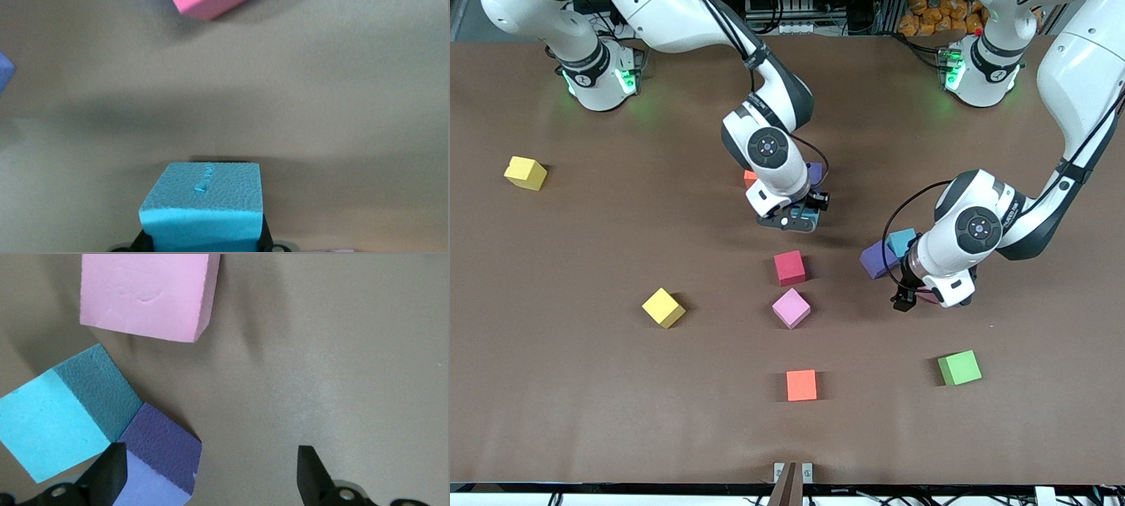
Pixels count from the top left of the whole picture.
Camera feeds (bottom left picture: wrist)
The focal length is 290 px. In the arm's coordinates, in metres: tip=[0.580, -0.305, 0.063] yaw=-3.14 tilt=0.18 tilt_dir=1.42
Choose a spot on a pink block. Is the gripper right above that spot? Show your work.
Pink block: pixel (147, 282)
Spot straight below the gripper: (220, 405)
Gap right in the picture ≈ -0.031 m
Gap up in the picture ≈ 0.098 m
Picture right, in the arm's axes = (cos(yaw), sin(yaw)) = (cos(-3.14), sin(-3.14)) = (-1.000, -0.002)
Picture up, in the arm's axes = (-sin(yaw), cos(yaw)) = (0.002, -1.000)
Move = gap right × picture right + gap up × picture up = -0.031 × (-1.000, -0.002) + 0.098 × (0.002, -1.000) = (0.031, -0.098) m
Goal = tip + move = (0.580, -0.305) + (0.031, -0.098) = (0.611, -0.403) m
Length of the move = √(0.031² + (-0.098)²) = 0.103 m
Lined up (within 0.02 m)? 0.103 ≥ 0.02, so no
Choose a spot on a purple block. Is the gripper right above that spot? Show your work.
Purple block: pixel (157, 475)
Spot straight below the gripper: (220, 405)
Gap right in the picture ≈ -0.036 m
Gap up in the picture ≈ -0.020 m
Picture right, in the arm's axes = (cos(yaw), sin(yaw)) = (cos(-3.14), sin(-3.14)) = (-1.000, -0.002)
Picture up, in the arm's axes = (-sin(yaw), cos(yaw)) = (0.002, -1.000)
Move = gap right × picture right + gap up × picture up = -0.036 × (-1.000, -0.002) + (-0.020) × (0.002, -1.000) = (0.036, 0.020) m
Goal = tip + move = (0.580, -0.305) + (0.036, 0.020) = (0.616, -0.285) m
Length of the move = √(0.036² + 0.020²) = 0.041 m
Lined up (within 0.02 m)? 0.041 ≥ 0.02, so no
